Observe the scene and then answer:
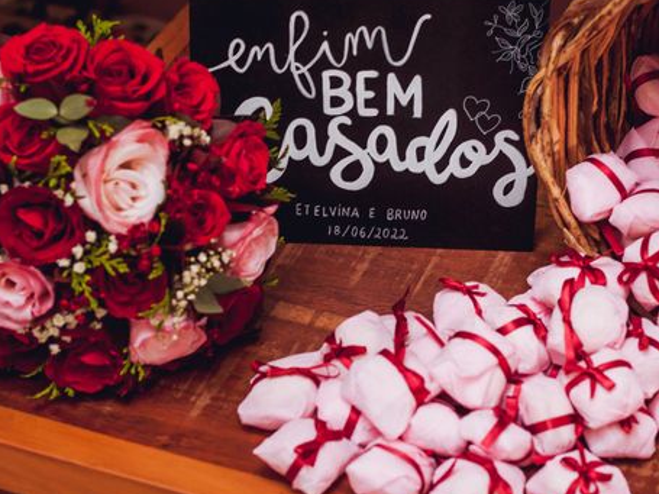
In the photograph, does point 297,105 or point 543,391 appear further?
point 297,105

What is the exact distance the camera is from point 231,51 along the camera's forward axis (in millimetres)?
1392

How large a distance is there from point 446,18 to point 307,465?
0.55 m

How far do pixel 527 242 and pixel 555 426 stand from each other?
1.17 feet

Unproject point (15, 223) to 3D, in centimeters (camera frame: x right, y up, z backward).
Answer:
(-30, 2, -116)

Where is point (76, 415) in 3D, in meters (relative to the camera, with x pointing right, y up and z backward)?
(-0.26, -0.17, -1.24)

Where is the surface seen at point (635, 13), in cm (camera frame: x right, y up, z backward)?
(35, 26, -134)

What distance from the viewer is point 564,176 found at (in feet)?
4.33

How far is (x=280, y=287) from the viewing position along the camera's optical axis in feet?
4.63

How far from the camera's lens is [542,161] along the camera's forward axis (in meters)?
1.27

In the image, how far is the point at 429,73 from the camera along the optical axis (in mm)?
1381

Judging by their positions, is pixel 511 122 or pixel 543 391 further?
pixel 511 122

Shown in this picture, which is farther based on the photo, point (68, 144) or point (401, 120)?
point (401, 120)

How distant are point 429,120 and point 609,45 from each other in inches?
9.1

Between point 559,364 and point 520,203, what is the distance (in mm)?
296

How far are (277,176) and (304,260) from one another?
0.11 meters

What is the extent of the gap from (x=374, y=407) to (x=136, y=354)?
10.2 inches

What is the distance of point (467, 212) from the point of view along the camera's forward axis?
1.43 metres

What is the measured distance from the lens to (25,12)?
322 centimetres

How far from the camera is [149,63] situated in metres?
1.20

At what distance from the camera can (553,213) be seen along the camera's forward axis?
1306 millimetres
